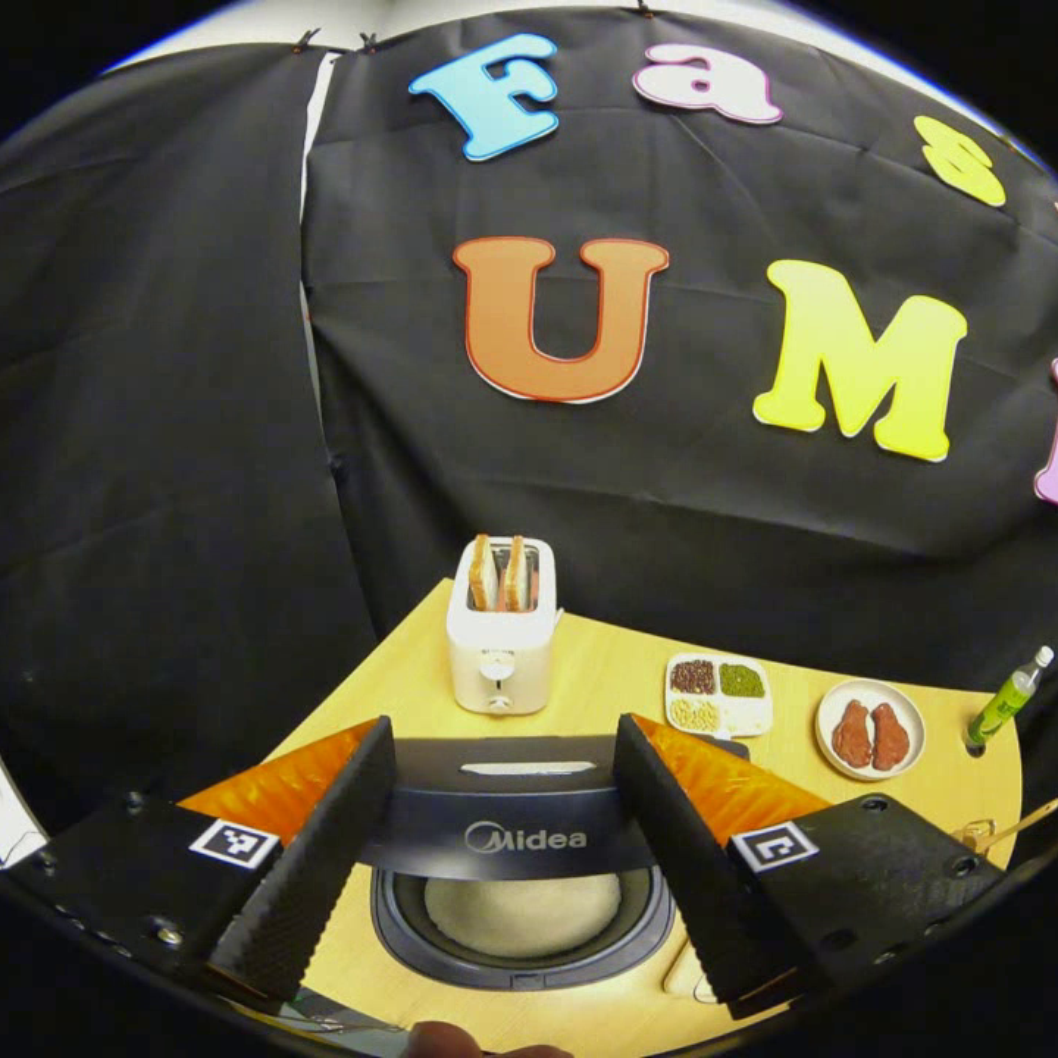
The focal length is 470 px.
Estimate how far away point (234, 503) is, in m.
0.694
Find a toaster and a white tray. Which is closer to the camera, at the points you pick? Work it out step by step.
Toaster: pixel (503, 623), depth ≈ 48.5 cm
White tray: pixel (717, 694), depth ≈ 56.0 cm
Comparison: 48.5 < 56.0
Answer: toaster
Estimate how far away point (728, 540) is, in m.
0.698
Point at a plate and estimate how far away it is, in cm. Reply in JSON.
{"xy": [870, 729], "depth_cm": 46.6}
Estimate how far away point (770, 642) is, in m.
0.768
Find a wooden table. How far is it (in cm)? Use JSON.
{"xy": [616, 669], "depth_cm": 61.8}
